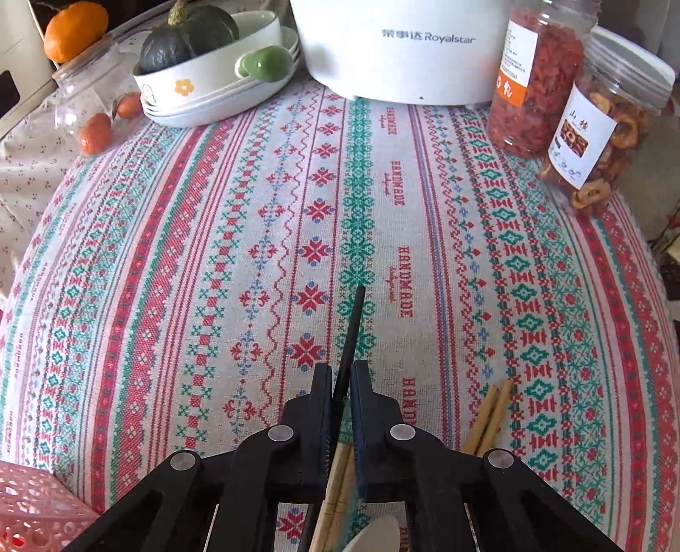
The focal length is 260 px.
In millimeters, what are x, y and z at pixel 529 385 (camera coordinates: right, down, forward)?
(93, 50, 130)

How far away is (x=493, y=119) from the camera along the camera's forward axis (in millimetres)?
200

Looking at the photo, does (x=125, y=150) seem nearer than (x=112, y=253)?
No

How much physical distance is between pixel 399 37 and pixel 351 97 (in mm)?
86

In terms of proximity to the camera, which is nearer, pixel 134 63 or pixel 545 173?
pixel 545 173

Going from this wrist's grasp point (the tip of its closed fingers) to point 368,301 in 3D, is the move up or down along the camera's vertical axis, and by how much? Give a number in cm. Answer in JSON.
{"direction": "up", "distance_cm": 2.8}

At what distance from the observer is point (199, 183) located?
0.709ft

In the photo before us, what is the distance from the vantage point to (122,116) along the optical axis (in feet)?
0.927

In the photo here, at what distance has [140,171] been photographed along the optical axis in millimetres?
234

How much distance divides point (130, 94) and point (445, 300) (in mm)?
422

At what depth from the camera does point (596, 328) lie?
136mm

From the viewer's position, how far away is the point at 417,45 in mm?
169

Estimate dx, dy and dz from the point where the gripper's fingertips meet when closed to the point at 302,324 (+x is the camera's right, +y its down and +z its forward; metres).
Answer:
(-0.021, -0.017, 0.028)

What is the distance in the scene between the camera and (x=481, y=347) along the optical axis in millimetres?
143

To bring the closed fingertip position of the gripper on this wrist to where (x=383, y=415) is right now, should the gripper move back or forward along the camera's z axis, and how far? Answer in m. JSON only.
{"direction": "back", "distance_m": 0.043}

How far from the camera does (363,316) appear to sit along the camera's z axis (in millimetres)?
156

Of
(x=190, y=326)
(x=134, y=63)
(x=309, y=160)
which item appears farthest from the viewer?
(x=134, y=63)

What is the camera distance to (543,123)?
0.163 metres

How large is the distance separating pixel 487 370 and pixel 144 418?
0.182 metres

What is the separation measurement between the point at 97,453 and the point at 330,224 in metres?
0.207

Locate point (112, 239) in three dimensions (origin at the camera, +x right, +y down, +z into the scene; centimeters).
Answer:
(-18.1, -3.6, 19.9)

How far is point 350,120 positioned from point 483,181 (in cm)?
11.6

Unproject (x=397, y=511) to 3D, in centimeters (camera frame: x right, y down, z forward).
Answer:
(2.5, 10.0, 11.1)

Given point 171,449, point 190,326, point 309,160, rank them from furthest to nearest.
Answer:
point 309,160 > point 190,326 > point 171,449

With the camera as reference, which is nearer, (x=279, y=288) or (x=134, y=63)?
(x=279, y=288)

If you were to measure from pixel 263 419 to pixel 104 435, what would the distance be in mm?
109

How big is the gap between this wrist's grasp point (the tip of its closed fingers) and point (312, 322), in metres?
0.037
